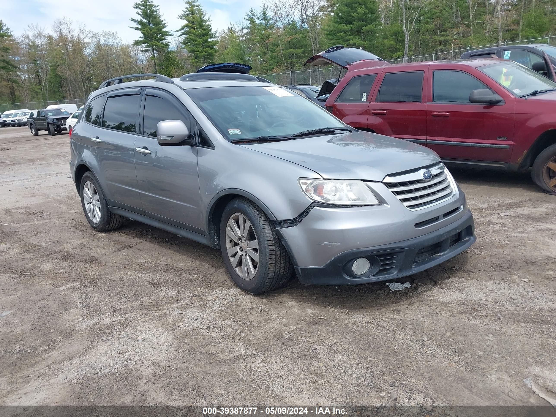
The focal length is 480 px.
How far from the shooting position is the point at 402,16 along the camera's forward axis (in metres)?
48.0

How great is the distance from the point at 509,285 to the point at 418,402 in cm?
171

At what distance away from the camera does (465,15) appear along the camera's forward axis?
4781 centimetres

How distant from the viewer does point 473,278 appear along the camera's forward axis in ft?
12.6

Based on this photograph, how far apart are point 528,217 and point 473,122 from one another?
1.84 metres

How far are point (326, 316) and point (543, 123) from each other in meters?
4.46

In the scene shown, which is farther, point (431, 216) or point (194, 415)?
point (431, 216)

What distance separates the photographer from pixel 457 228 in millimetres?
3713

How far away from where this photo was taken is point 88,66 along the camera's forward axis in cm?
7450

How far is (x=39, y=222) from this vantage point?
671 cm

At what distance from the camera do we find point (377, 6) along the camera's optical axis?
43938 mm

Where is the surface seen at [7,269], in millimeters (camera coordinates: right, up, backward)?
(-2767, -626, -4867)

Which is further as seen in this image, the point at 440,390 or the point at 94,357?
the point at 94,357

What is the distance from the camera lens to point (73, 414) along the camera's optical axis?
249 cm

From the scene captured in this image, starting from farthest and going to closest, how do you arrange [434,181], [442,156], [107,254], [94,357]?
[442,156]
[107,254]
[434,181]
[94,357]

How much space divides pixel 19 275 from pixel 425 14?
49908 millimetres

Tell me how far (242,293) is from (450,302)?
161cm

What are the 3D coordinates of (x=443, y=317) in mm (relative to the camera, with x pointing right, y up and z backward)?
(1136, -744, -3258)

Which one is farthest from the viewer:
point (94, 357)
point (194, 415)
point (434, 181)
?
point (434, 181)

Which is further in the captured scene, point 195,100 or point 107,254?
point 107,254

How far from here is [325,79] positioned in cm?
3238

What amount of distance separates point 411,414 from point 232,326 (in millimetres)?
1421

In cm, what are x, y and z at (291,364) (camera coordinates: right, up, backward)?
(8, -93, -282)
